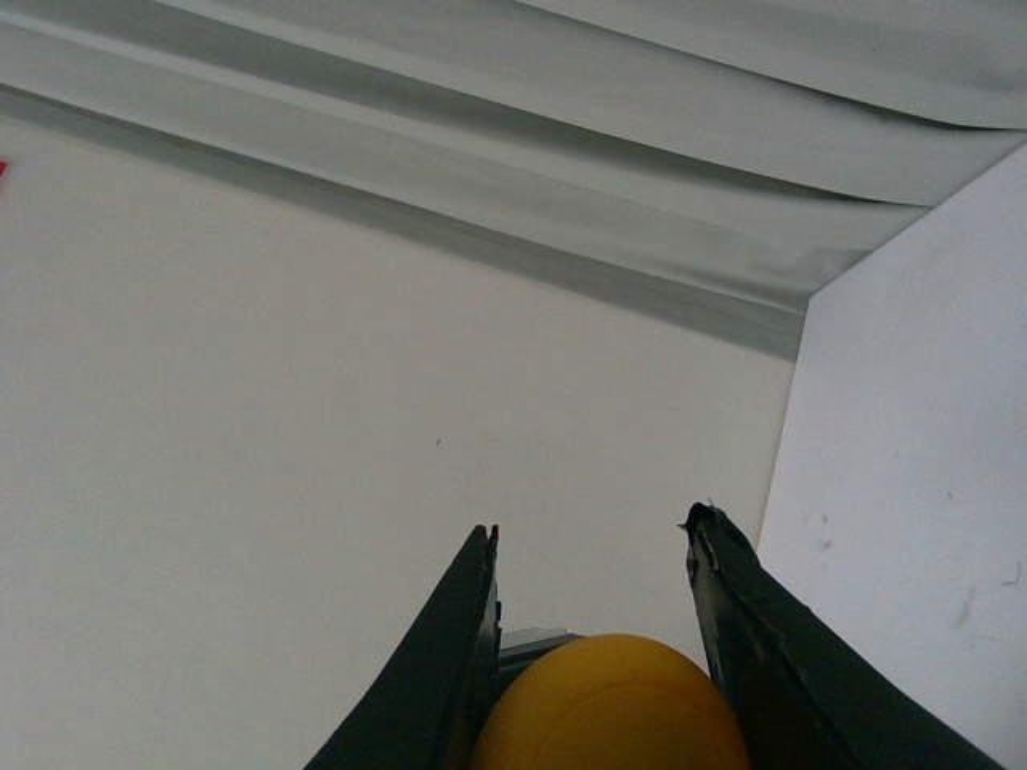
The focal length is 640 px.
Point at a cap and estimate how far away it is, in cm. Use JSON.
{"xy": [610, 706], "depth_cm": 7.1}
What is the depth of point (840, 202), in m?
0.617
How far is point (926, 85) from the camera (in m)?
0.457
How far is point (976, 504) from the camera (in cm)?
45.0
